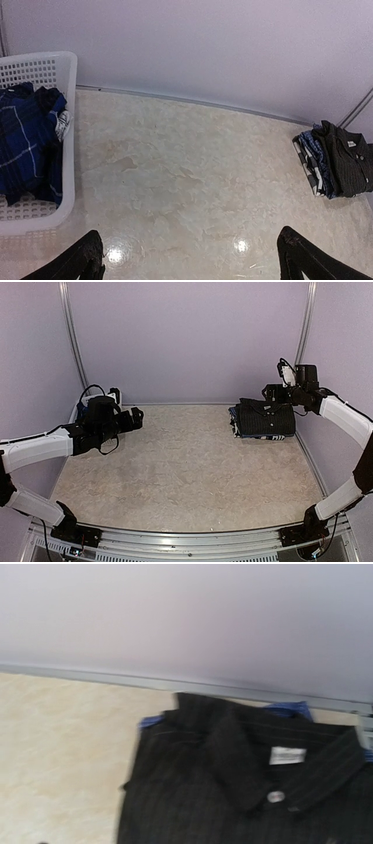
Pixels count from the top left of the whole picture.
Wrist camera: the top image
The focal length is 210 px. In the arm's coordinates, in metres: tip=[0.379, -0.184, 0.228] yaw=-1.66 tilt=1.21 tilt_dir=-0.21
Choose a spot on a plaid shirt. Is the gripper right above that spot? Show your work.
Plaid shirt: pixel (23, 151)
Going straight down, the gripper lands at: (143, 273)
Offset right in the picture ~ -0.197 m
Offset up in the picture ~ 0.116 m
Picture right, in the arm's axes = (cos(yaw), sin(yaw)) = (cos(-1.66), sin(-1.66)) = (-0.089, -0.996)
Picture up, in the arm's axes = (-sin(yaw), cos(yaw)) = (0.996, -0.089)
Move = offset right * picture right + offset up * picture up = -0.197 * (-0.089, -0.996) + 0.116 * (0.996, -0.089) = (0.133, 0.186) m
New position = tip + move = (0.379, -0.184) + (0.133, 0.186) = (0.512, 0.002) m
Distance to move = sqrt(0.133**2 + 0.186**2) = 0.229 m
Lined up (within 0.02 m)? 0.229 >= 0.02, so no
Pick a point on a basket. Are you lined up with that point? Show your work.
Basket: pixel (41, 61)
Going straight down, the gripper lands at: (143, 273)
Offset right in the picture ~ -0.275 m
Offset up in the picture ~ 0.316 m
Picture right, in the arm's axes = (cos(yaw), sin(yaw)) = (cos(-1.66), sin(-1.66)) = (-0.089, -0.996)
Picture up, in the arm's axes = (-sin(yaw), cos(yaw)) = (0.996, -0.089)
Move = offset right * picture right + offset up * picture up = -0.275 * (-0.089, -0.996) + 0.316 * (0.996, -0.089) = (0.339, 0.246) m
New position = tip + move = (0.379, -0.184) + (0.339, 0.246) = (0.718, 0.062) m
Distance to move = sqrt(0.339**2 + 0.246**2) = 0.419 m
Lined up (within 0.02 m)? 0.419 >= 0.02, so no
